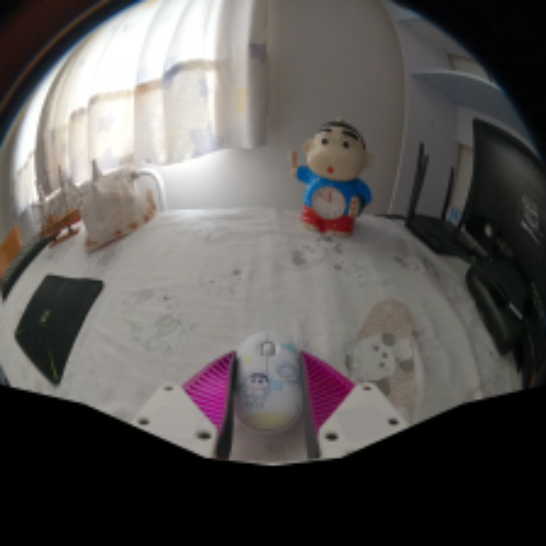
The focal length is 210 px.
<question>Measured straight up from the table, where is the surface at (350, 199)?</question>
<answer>8.1 centimetres.</answer>
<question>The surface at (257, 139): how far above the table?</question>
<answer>15.5 centimetres.</answer>
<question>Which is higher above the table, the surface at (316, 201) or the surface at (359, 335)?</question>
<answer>The surface at (316, 201).</answer>
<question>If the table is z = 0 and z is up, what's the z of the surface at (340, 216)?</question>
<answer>4.3 centimetres.</answer>
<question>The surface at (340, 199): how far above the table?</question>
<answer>7.7 centimetres.</answer>
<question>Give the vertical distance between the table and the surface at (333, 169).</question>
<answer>13.2 centimetres.</answer>
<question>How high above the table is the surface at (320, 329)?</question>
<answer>0.0 centimetres.</answer>
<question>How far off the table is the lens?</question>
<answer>19.7 centimetres.</answer>
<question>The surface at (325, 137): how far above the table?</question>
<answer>18.5 centimetres.</answer>
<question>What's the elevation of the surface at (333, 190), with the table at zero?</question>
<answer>9.1 centimetres.</answer>
